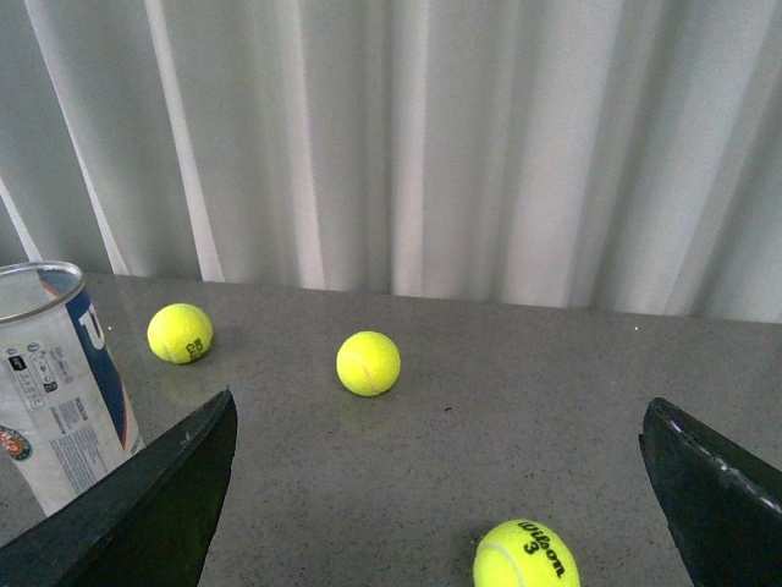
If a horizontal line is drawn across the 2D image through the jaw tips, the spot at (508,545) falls below it.
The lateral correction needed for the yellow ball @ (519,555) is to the right.
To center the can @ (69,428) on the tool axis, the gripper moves 21.6 cm to the left and 15.7 cm down.
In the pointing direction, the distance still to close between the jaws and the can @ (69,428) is 15.0 cm.
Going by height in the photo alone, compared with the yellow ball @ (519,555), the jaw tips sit higher.
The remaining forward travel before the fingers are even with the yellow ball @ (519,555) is 11.1 cm.
